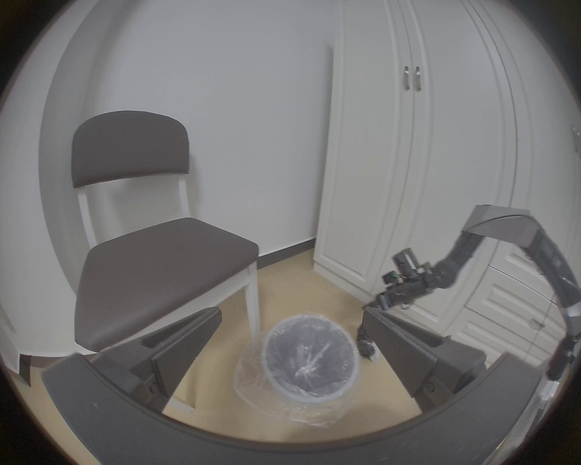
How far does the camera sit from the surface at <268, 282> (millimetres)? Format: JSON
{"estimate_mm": 876}

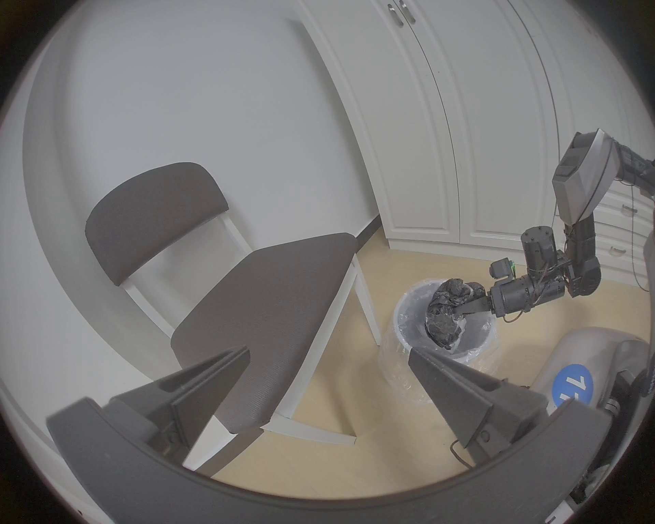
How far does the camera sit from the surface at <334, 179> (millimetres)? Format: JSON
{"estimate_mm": 936}

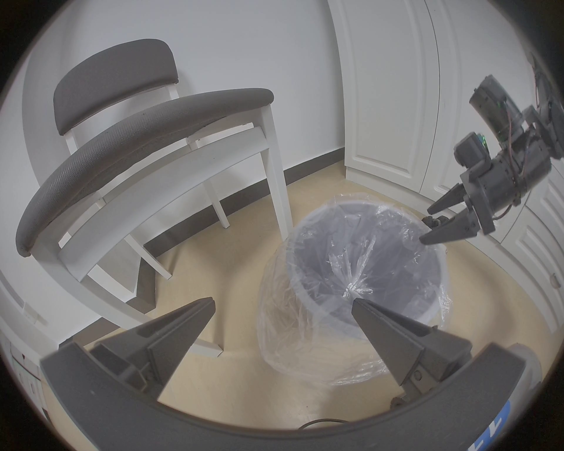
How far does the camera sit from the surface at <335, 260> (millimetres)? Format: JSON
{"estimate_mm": 299}

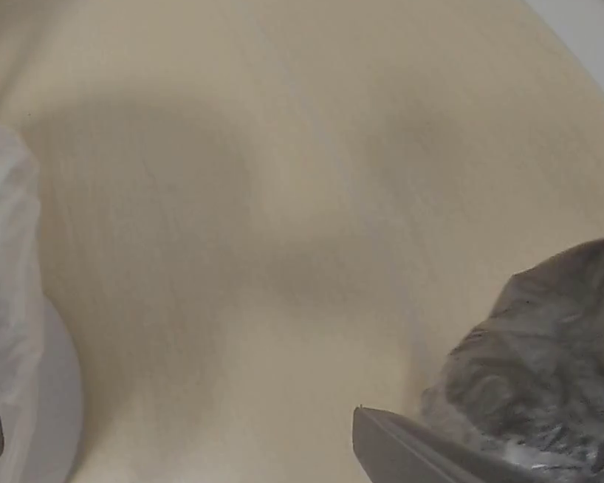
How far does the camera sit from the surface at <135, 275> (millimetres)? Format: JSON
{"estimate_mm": 223}

